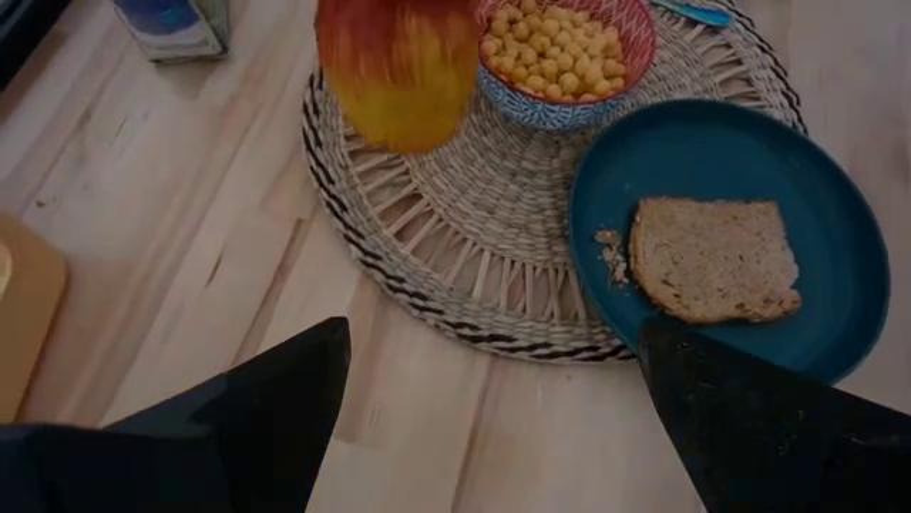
Compute the x-y correction (tool frame, no approach) needed to point the gripper at the cereal bowl at <567, 50>. [centimetres]
Answer: right 5.8, up 8.2
How far is it, along the gripper's heading, from the fingertips to the cereal bowl at <567, 50> (centimetres)? Leave out the unit.
Answer: 22.5
